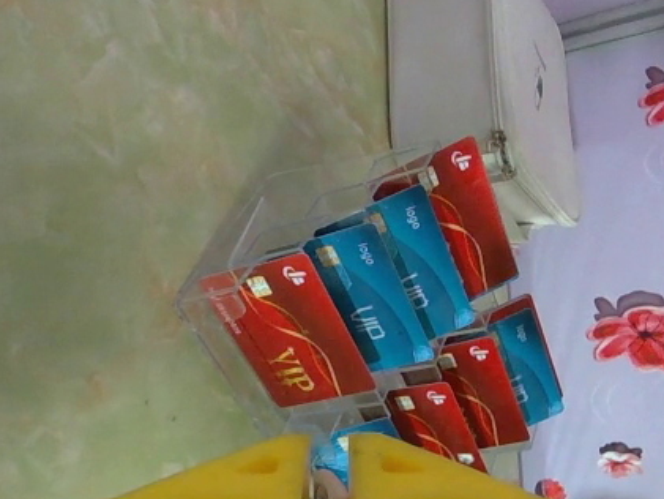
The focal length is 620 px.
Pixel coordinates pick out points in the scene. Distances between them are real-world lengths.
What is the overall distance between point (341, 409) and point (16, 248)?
0.17 meters

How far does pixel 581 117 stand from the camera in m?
0.75

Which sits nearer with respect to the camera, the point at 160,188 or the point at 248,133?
the point at 160,188

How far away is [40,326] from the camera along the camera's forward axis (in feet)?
0.70

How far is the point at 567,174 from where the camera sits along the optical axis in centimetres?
60.6

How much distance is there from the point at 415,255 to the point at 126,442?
149mm

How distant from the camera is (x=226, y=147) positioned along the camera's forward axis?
1.013 ft

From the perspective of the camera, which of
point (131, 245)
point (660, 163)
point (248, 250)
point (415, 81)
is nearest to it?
point (131, 245)

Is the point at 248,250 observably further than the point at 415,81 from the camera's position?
No

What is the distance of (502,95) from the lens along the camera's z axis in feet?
1.42

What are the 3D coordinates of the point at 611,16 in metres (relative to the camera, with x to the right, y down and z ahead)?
(0.330, -0.275, 0.725)

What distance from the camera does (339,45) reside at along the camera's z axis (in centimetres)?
42.3

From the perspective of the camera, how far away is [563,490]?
27.98 inches

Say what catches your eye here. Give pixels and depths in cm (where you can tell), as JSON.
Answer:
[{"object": "credit cards", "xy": [361, 313], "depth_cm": 29.8}, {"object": "white zip case", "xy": [470, 75], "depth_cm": 44.8}, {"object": "clear tray", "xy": [240, 231]}, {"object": "holder", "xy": [330, 414], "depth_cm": 31.6}]

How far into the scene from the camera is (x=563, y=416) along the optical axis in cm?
71.4

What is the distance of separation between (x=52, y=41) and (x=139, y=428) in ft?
0.50

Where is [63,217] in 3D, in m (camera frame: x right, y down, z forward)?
(-0.098, -0.012, 0.225)

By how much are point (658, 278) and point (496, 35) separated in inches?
15.24
